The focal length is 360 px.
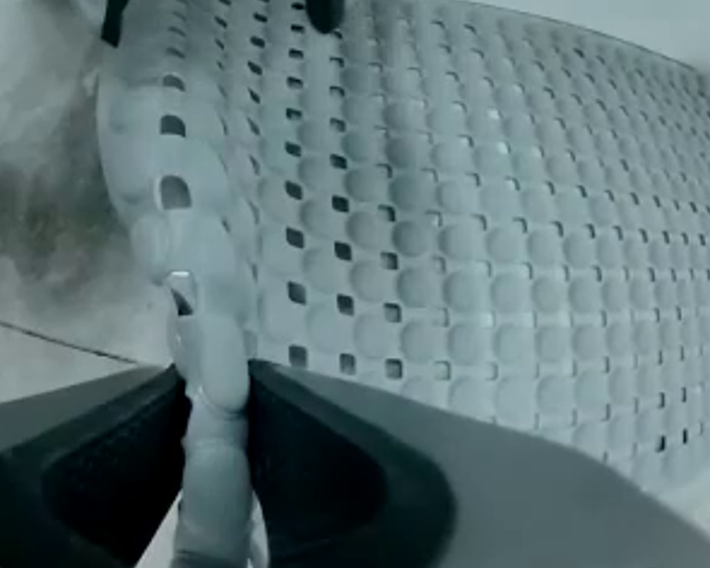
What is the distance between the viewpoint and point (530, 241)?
22.0 centimetres

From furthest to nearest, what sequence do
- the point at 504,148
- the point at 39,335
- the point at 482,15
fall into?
1. the point at 482,15
2. the point at 504,148
3. the point at 39,335

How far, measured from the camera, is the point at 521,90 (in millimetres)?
248

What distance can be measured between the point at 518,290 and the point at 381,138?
4.60 inches

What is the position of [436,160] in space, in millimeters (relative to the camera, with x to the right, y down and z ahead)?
(51, -71, 216)

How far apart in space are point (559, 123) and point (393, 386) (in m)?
0.21

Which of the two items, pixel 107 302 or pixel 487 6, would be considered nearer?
pixel 107 302

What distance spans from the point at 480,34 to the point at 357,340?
10.52 inches

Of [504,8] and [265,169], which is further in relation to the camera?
[504,8]

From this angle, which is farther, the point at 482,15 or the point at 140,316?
the point at 482,15

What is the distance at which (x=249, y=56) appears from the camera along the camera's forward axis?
0.620 ft

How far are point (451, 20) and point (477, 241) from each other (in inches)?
7.85

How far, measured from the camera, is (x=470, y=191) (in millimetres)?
215

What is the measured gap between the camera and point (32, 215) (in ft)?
0.55

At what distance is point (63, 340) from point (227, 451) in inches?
5.67

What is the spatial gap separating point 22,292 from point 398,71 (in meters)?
0.29

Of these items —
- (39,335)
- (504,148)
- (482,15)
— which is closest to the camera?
(39,335)

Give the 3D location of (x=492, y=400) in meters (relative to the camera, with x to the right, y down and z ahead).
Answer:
(0.074, 0.063, 0.207)

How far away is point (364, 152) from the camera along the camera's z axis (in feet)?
0.69

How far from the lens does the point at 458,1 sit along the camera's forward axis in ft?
0.90

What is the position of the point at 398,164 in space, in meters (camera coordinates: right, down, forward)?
(0.028, -0.068, 0.213)

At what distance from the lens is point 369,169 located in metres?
0.21

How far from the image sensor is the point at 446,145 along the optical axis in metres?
0.22
